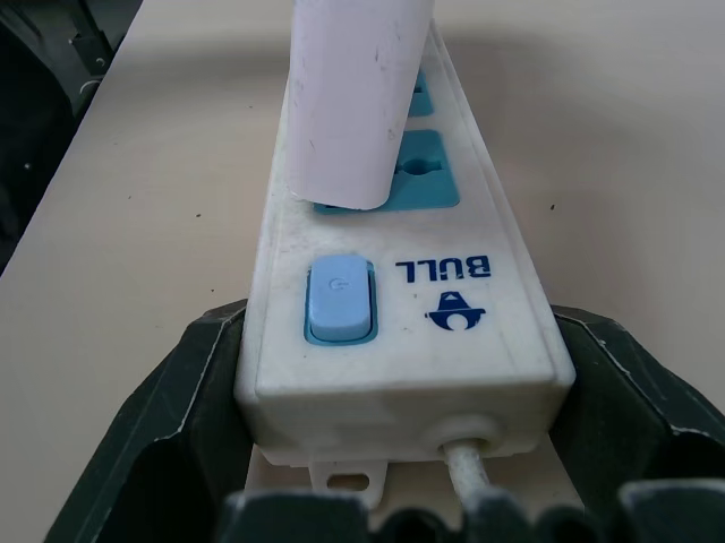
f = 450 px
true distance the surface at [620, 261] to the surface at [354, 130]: 3.6 inches
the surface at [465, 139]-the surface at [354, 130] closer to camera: The surface at [354, 130]
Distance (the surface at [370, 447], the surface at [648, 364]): 1.8 inches
